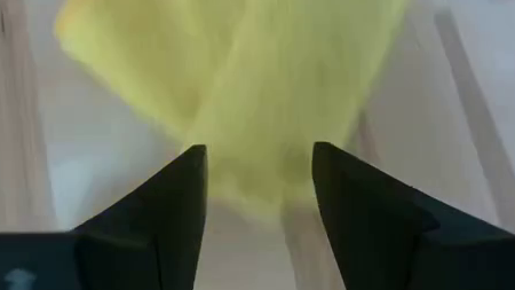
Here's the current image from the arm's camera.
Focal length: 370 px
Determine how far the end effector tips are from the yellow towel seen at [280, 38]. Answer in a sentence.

Measured from the fingertips, the yellow towel seen at [280, 38] is 62 mm away.

